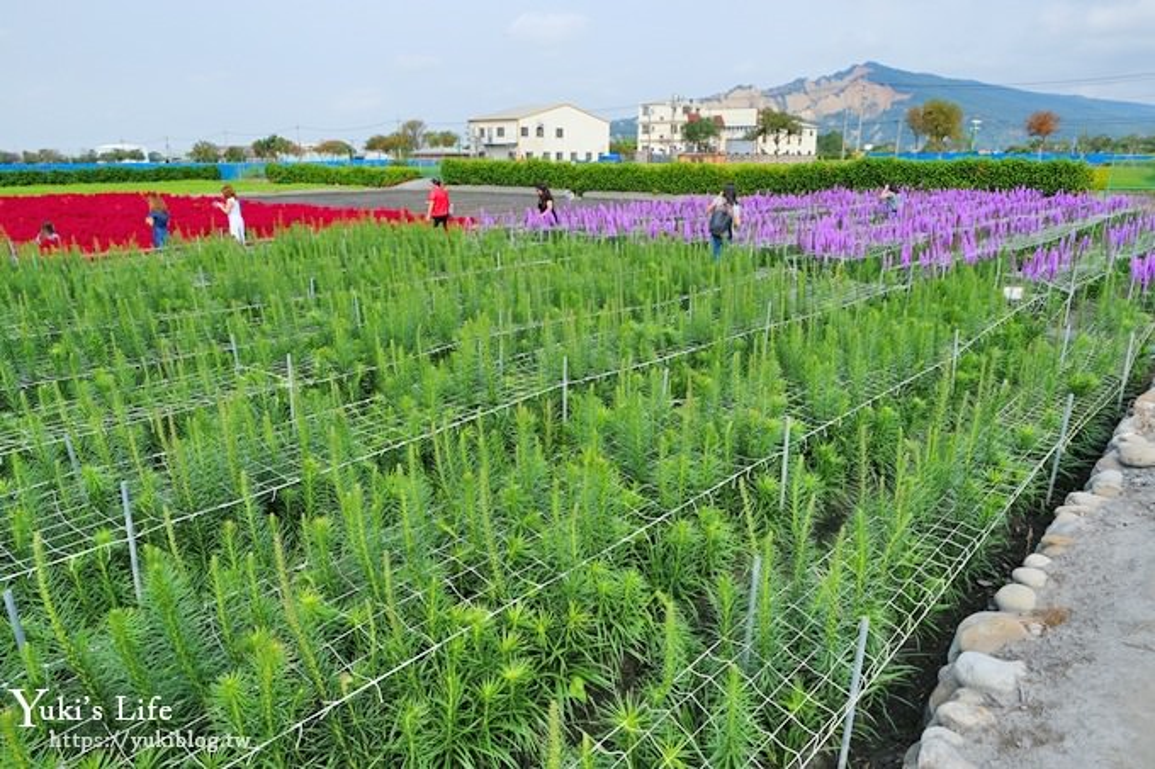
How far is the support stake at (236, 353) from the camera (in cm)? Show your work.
Edge pixels: (231, 333), (238, 371)
Actual size ≈ 26.9 cm
Apparent size = √((238 - 231)² + (371 - 333)²) = 39 px
Focal length ≈ 760 px
Distance from the camera = focal length · actual size / apparent size = 760 · 26.9 / 39 = 524.2 cm
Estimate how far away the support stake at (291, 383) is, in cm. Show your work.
Edge pixels: (288, 353), (294, 421)
Actual size ≈ 37.5 cm
Apparent size = √((294 - 288)² + (421 - 353)²) = 68 px
Distance from the camera = focal length · actual size / apparent size = 760 · 37.5 / 68 = 419.1 cm
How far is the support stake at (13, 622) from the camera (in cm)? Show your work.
Edge pixels: (5, 588), (22, 648)
Actual size ≈ 19.1 cm
Apparent size = √((22 - 5)² + (648 - 588)²) = 62 px
Distance from the camera = focal length · actual size / apparent size = 760 · 19.1 / 62 = 234.1 cm
